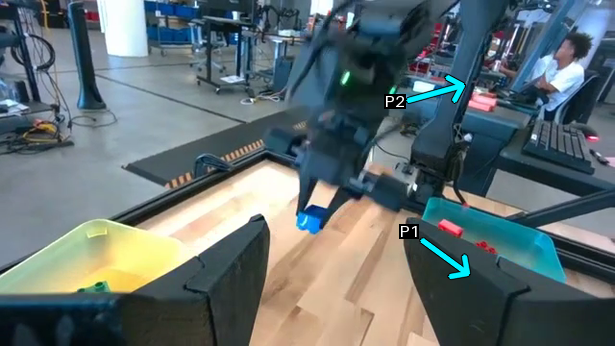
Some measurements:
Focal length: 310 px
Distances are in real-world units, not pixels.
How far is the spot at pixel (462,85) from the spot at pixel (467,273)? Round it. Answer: 0.51 m
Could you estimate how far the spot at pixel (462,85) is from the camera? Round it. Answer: 0.50 m
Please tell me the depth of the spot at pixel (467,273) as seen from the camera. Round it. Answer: 0.07 m
